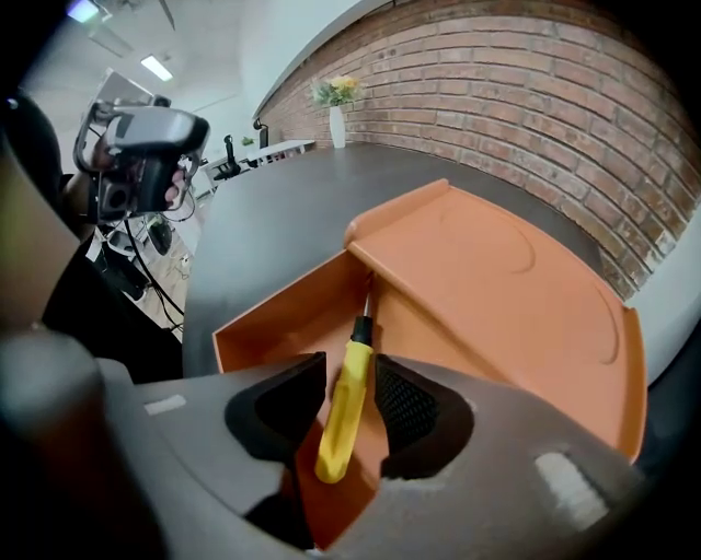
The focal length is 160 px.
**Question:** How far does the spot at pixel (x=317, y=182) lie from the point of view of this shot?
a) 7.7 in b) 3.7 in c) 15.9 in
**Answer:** c) 15.9 in

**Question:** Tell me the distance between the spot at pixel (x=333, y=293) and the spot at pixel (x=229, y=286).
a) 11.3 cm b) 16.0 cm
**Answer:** b) 16.0 cm

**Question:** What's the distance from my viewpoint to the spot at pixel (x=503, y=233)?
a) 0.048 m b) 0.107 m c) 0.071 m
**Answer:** b) 0.107 m

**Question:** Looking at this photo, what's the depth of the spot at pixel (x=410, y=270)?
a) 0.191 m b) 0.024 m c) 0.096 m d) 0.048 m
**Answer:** c) 0.096 m

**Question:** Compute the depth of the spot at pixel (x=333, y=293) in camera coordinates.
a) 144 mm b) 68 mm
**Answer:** a) 144 mm

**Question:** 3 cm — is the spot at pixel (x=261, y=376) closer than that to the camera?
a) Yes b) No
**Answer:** b) No

